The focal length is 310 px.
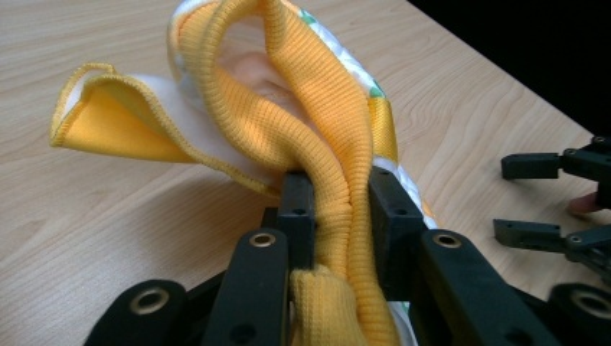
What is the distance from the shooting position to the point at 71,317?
0.159 m

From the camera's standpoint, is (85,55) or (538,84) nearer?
(85,55)

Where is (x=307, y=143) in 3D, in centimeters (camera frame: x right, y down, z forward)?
(0.1, -0.9, 9.4)

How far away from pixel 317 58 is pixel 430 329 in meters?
0.079

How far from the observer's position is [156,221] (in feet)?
0.637

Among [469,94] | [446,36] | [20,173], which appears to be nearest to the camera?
[20,173]

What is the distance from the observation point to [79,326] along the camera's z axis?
158mm

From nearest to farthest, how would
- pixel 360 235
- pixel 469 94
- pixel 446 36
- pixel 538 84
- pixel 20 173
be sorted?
pixel 360 235 → pixel 20 173 → pixel 469 94 → pixel 446 36 → pixel 538 84

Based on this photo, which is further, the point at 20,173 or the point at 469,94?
the point at 469,94

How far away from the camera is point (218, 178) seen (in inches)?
8.62

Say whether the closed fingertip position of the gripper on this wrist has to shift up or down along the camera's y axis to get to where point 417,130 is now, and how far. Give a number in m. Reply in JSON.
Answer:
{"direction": "up", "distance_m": 0.047}

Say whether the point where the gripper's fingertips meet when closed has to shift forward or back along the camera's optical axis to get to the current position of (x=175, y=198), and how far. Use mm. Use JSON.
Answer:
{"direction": "forward", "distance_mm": 91}

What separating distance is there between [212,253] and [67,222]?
0.086 m

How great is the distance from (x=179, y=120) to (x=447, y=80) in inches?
12.69

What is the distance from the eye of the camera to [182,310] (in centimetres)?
5.6

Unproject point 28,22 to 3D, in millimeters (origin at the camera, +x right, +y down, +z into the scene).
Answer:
(-230, -125, 259)

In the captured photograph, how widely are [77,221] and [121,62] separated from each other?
0.463 feet

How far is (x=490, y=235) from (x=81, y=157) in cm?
30.0

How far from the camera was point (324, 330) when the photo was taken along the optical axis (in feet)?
0.222

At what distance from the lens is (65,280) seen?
16.7 centimetres

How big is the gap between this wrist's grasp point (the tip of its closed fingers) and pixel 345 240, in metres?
0.026

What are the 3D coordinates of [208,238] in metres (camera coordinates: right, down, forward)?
(-0.061, 0.041, 0.195)

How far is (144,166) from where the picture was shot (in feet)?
0.696

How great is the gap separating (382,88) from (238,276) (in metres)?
0.285

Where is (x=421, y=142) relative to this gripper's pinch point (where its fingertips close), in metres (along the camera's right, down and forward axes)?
(0.094, -0.036, 0.167)

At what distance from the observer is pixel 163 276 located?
0.178 m

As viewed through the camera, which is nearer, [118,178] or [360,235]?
[360,235]
